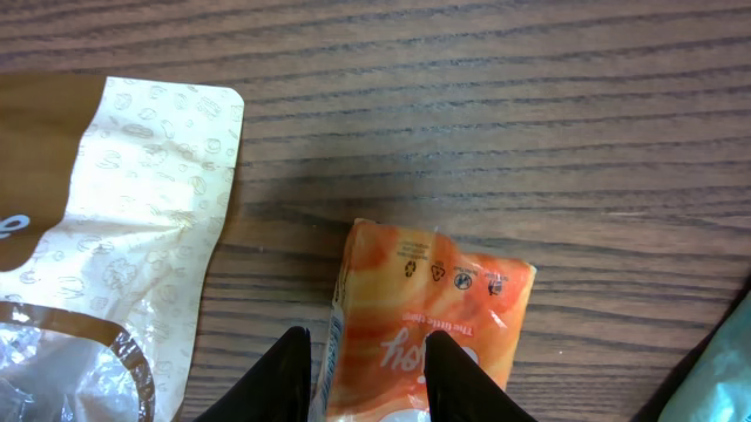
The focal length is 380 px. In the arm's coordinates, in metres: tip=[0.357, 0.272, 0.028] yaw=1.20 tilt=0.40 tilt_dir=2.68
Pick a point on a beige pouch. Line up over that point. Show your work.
Beige pouch: pixel (119, 145)
Going straight down, the gripper lands at: (368, 310)
Offset right in the picture ~ -0.075 m
Offset up in the picture ~ 0.053 m
Picture right, in the arm's axes = (cos(yaw), sin(yaw)) = (cos(1.20), sin(1.20)) = (0.362, 0.932)
Picture up, in the arm's axes = (-sin(yaw), cos(yaw)) = (-0.932, 0.362)
Move = offset right * picture right + offset up * picture up = -0.075 * (0.362, 0.932) + 0.053 * (-0.932, 0.362) = (-0.077, -0.051) m
Target = tip + move = (0.357, 0.272) + (-0.077, -0.051) = (0.280, 0.221) m
Length of the move = sqrt((-0.077)**2 + (-0.051)**2) = 0.092 m
Lined up before moving (within 0.02 m)? 0.092 >= 0.02, so no
